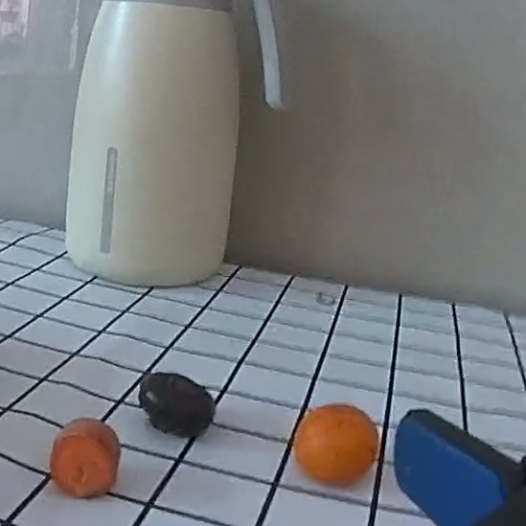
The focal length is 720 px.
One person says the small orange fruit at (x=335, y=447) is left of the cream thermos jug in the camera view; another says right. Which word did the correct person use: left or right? right
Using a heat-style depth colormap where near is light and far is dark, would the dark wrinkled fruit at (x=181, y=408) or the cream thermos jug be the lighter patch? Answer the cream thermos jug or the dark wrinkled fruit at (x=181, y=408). the dark wrinkled fruit
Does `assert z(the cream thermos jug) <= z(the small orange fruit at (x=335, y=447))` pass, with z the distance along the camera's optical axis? no
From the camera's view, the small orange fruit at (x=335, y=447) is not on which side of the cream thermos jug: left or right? left
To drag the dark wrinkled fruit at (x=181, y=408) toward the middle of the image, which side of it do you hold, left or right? right
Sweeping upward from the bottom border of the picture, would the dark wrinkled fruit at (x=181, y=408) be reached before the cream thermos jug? yes
